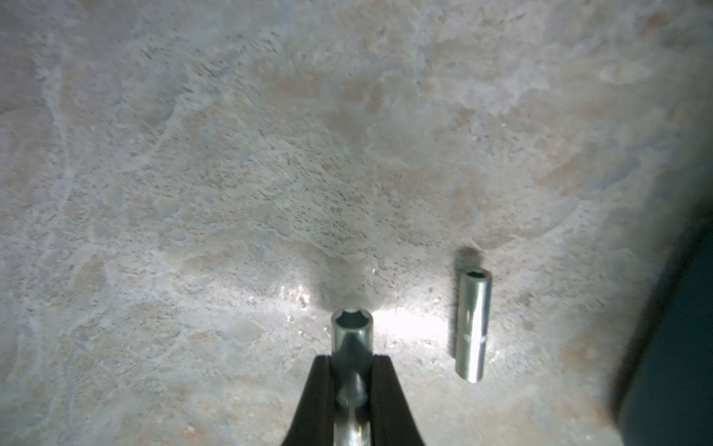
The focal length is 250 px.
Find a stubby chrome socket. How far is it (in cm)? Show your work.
Pixel: (476, 279)
Endpoints: (466, 379), (476, 268)
Span in pixels = √((476 - 466)² + (379 - 268)²) = 111 px
Physical span ≈ 4.7 cm
Distance from the camera = focal length × physical span / span in pixels = 250 × 4.7 / 111 = 10.6 cm
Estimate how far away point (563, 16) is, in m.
0.08
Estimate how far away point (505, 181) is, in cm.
9.7
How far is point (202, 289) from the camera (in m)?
0.12
